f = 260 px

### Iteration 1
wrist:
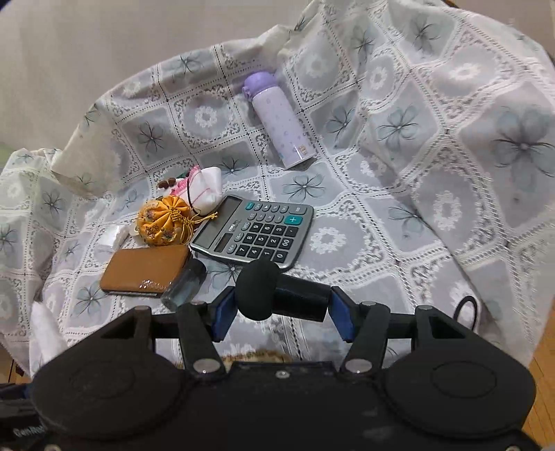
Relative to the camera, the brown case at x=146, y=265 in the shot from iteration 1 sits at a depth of 322 millimetres.
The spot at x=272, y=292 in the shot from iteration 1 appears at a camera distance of 133 millimetres.

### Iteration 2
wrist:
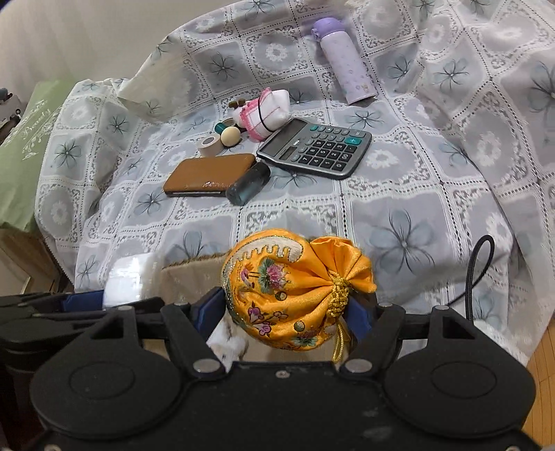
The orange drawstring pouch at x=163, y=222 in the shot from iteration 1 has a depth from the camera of 348 millimetres.

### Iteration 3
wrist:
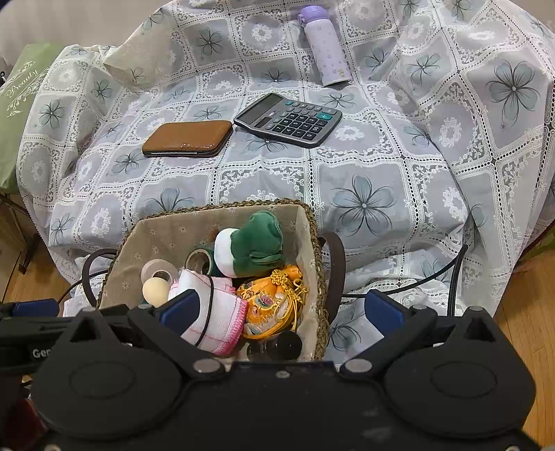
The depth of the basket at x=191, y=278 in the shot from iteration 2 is 305 millimetres.
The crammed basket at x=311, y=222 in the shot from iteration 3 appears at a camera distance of 264 millimetres.
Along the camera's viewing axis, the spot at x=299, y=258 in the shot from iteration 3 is 270 millimetres out.
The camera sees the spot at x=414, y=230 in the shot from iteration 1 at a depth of 285 millimetres.
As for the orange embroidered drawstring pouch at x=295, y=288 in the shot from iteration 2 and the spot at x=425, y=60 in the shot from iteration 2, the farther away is the spot at x=425, y=60 in the shot from iteration 2.
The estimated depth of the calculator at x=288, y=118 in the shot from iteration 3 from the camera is 383 millimetres.
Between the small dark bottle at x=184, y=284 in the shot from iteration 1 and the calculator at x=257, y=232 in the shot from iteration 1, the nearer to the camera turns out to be the small dark bottle.
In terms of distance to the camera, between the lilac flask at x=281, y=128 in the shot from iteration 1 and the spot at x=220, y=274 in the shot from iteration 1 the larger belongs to the lilac flask at x=281, y=128 in the shot from iteration 1.
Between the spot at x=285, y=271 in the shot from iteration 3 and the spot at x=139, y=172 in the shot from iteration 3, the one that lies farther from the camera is the spot at x=139, y=172 in the shot from iteration 3.
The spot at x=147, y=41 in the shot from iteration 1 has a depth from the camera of 369 millimetres.
